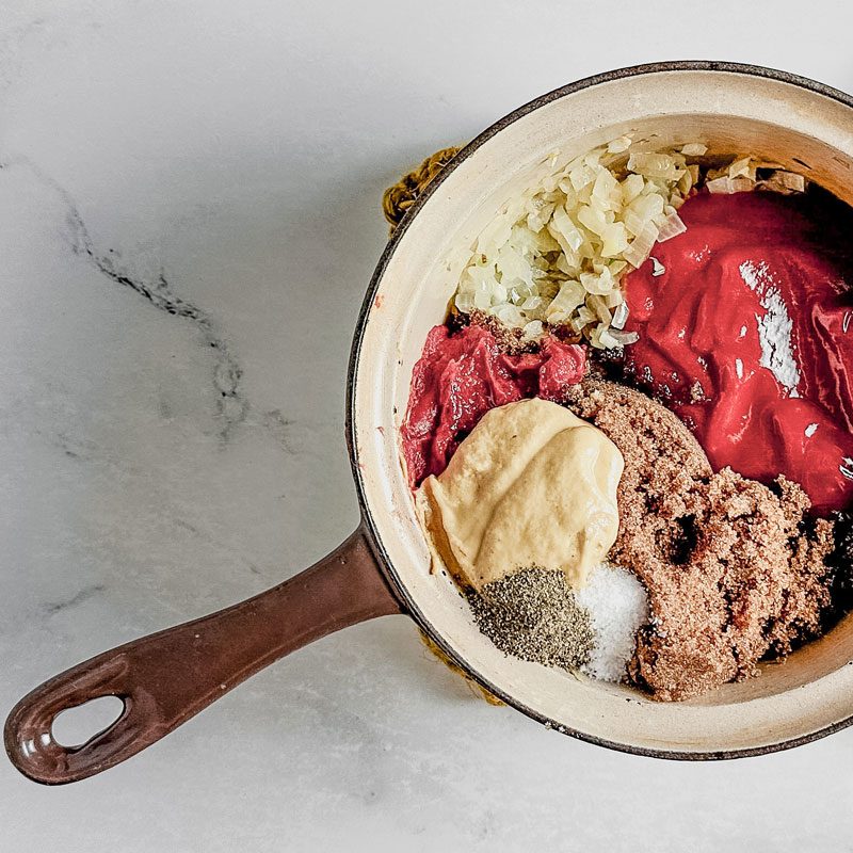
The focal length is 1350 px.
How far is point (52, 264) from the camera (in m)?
0.460
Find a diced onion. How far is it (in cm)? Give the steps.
Pixel: (590, 236)
Edge pixels: (456, 309), (776, 164)
Span in pixels = √((776 - 456)² + (309 - 164)²) = 351 px
True span ≈ 11.0 cm
Depth = focal length · true span / span in pixels = 1350 · 11.0 / 351 = 42.3 cm
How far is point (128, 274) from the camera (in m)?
0.457
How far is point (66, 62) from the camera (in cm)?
45.6
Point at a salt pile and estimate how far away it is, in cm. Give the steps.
Pixel: (613, 620)
Edge pixels: (609, 680), (615, 565)
Span in pixels = √((615 - 609)² + (680 - 565)²) = 115 px
True span ≈ 3.4 cm
Depth = focal length · true span / span in pixels = 1350 · 3.4 / 115 = 39.9 cm
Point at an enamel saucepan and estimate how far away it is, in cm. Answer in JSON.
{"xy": [412, 292], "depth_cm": 38.9}
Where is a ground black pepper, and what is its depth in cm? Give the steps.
Pixel: (535, 617)
Edge pixels: (469, 591), (593, 646)
Span in pixels = √((593 - 469)² + (646 - 591)²) = 136 px
True span ≈ 3.9 cm
Depth = focal length · true span / span in pixels = 1350 · 3.9 / 136 = 38.7 cm
